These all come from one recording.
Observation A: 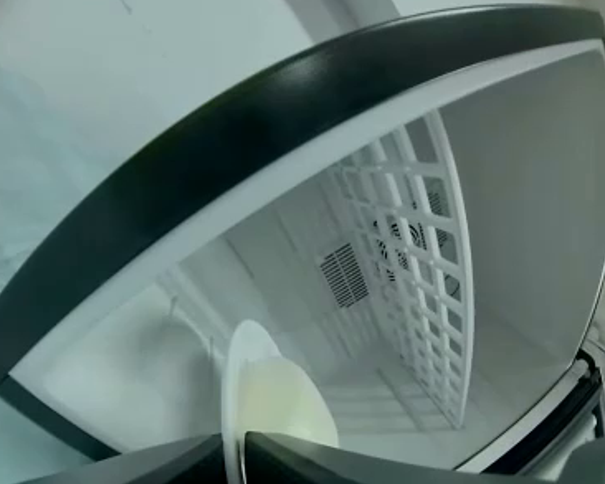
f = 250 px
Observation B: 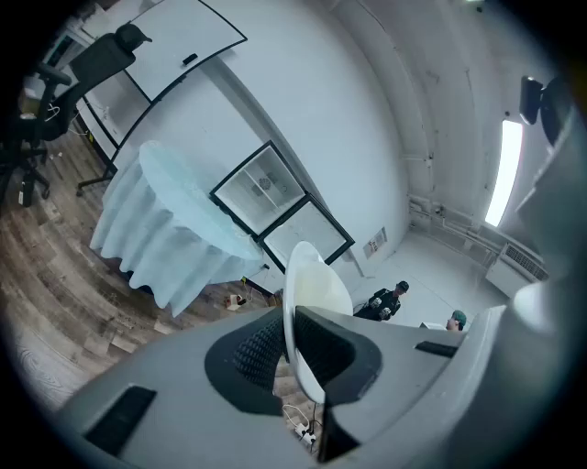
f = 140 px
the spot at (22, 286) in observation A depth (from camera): 43 mm.
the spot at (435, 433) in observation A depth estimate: 254 mm.
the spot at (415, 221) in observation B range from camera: 2291 mm.
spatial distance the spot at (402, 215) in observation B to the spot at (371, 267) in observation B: 1128 mm.
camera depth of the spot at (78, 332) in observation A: 54 mm.
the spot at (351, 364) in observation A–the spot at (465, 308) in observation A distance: 262 mm.
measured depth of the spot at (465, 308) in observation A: 165 mm.
